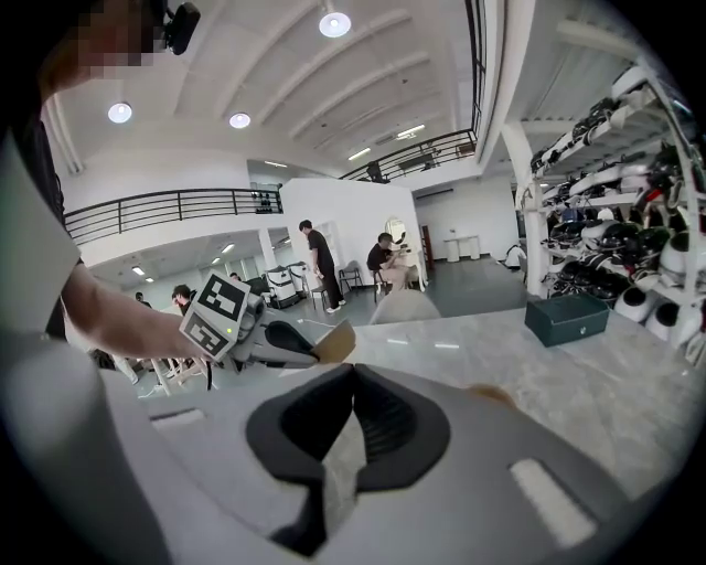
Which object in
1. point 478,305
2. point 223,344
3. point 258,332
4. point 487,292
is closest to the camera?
point 223,344

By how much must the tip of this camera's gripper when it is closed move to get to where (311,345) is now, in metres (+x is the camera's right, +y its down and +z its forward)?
(-0.062, 0.055, 0.155)

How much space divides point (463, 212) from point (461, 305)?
162.85 inches

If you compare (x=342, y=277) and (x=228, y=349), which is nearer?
(x=228, y=349)

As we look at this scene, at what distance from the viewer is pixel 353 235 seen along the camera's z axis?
13.532 ft

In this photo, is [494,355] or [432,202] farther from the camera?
[432,202]

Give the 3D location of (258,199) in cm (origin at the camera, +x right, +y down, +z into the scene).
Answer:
(-322.5, -279.4, 490.9)

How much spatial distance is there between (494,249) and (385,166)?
4.721 meters

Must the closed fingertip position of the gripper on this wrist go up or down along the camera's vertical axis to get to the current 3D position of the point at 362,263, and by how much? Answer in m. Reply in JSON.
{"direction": "up", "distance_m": 0.500}

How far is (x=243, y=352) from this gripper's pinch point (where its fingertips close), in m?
0.169

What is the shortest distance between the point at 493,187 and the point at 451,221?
1815 mm

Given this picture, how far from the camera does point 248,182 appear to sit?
4.482 metres

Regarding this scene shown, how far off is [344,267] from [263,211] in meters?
3.588

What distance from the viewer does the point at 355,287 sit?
14.609ft

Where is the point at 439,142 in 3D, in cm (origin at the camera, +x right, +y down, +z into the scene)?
(270.3, -430.6, 394.7)

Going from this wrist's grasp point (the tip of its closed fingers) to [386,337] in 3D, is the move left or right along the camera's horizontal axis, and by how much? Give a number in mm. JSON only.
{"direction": "right", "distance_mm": 130}

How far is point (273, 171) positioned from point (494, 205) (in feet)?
27.243

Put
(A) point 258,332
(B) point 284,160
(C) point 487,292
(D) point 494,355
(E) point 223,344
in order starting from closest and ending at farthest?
1. (E) point 223,344
2. (A) point 258,332
3. (D) point 494,355
4. (C) point 487,292
5. (B) point 284,160

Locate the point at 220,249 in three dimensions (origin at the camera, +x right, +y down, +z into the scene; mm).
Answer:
(-4835, -1123, 5056)

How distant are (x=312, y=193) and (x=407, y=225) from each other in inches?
111.38

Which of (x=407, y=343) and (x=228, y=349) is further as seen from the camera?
(x=407, y=343)

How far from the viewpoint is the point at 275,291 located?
4.191 m

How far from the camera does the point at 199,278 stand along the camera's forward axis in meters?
6.151

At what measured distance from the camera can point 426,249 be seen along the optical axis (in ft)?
15.552

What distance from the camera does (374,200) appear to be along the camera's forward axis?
3.610 meters

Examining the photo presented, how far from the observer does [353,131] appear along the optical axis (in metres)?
5.900

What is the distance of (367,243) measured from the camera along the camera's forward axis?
13.093 feet
